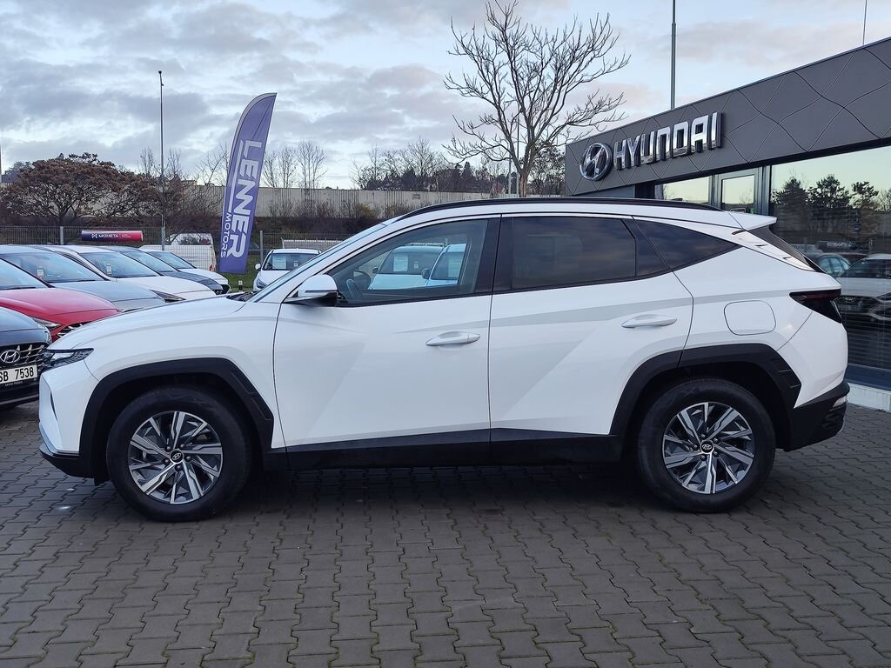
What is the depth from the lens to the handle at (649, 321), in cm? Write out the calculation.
Opposite edges: (623, 322), (676, 320)
Actual size across the view ≈ 26.8 cm
Apparent size = sqrt((676 - 623)^2 + (322 - 320)^2) = 53 px
Focal length ≈ 590 px
Distance = focal length * actual size / apparent size = 590 * 26.8 / 53 = 298.3 cm
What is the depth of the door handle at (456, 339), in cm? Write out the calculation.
Opposite edges: (427, 340), (480, 337)
Actual size across the view ≈ 25.6 cm
Apparent size = sqrt((480 - 427)^2 + (340 - 337)^2) = 53 px
Distance = focal length * actual size / apparent size = 590 * 25.6 / 53 = 285.0 cm
